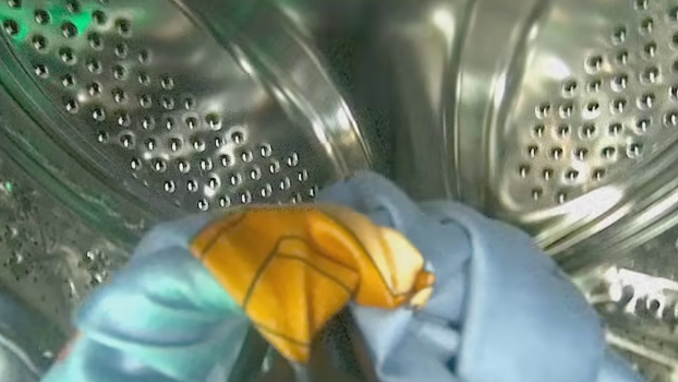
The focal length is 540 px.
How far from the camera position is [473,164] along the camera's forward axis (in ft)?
1.147

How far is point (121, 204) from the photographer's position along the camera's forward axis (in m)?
0.372

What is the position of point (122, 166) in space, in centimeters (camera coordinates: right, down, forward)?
(-15.0, -1.7, 36.6)

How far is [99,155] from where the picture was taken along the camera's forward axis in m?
0.360

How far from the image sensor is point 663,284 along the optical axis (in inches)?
12.94

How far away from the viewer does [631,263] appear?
34.9 cm

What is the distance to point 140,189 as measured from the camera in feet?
1.226

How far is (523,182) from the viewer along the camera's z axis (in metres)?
0.358

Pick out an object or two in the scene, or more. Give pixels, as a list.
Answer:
- washing machine drum (145, 80)

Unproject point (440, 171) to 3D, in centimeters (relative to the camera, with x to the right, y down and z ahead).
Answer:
(6.5, -1.2, 34.8)

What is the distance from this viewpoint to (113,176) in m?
0.369
